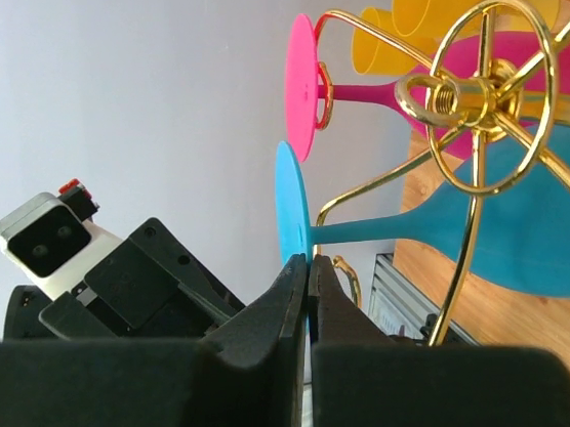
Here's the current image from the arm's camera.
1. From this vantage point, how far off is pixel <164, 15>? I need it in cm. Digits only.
66
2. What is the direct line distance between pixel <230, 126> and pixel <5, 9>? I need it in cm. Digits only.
33
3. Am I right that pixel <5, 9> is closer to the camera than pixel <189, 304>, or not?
No.
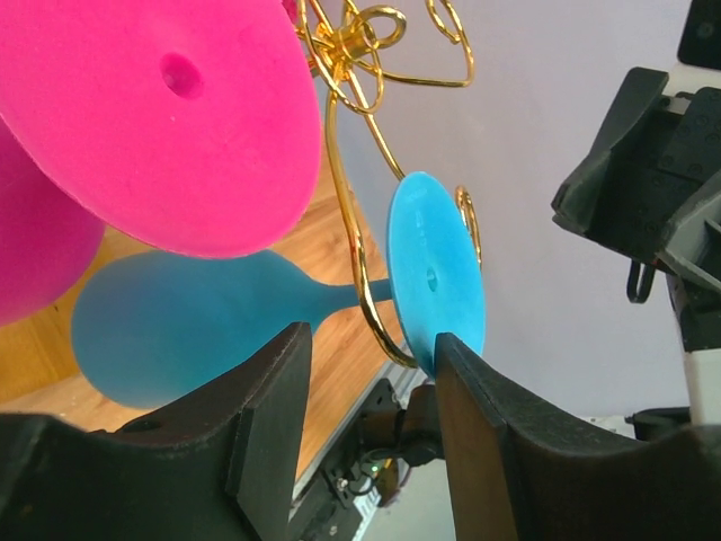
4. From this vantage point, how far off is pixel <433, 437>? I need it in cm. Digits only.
56
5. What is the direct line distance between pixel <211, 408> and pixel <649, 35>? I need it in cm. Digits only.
74
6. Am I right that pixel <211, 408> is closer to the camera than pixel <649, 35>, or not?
Yes.
